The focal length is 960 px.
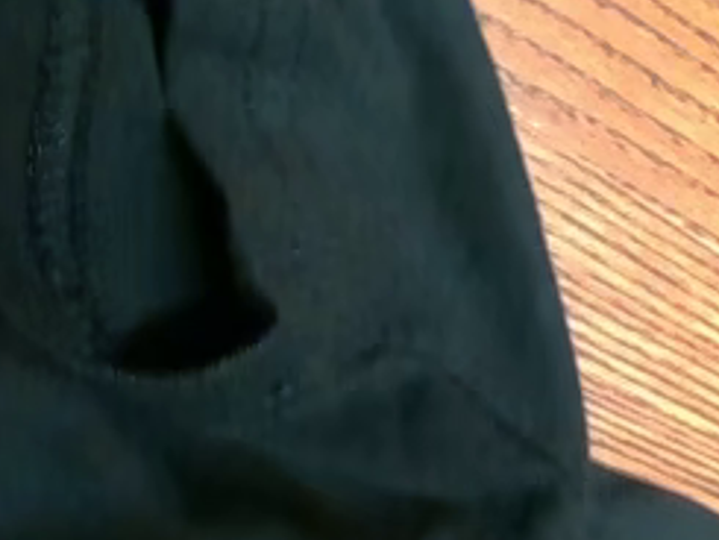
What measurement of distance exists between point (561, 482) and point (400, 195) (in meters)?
0.056

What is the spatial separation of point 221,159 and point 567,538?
85mm

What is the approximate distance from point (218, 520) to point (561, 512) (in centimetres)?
5.7

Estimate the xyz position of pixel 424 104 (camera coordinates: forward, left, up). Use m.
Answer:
(0.151, -0.010, 0.025)

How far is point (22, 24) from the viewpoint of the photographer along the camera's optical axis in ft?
0.443

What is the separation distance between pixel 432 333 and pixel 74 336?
52mm

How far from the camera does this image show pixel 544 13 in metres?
0.165

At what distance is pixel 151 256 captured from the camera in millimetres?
141

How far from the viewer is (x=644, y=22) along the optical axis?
172mm

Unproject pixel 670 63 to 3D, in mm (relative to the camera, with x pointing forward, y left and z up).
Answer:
(174, -58, 39)

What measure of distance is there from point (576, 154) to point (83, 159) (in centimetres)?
7.9

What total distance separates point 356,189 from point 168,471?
0.162 ft

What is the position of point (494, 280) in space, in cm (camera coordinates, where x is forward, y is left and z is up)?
(15.8, -2.2, -0.2)

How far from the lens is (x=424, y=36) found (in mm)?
148

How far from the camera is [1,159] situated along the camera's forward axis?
134 mm

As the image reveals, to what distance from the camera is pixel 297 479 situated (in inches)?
5.79

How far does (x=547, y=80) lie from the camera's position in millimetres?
165

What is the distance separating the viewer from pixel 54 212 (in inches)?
5.36

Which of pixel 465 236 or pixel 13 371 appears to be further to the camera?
pixel 465 236

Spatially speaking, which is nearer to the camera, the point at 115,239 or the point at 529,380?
the point at 115,239
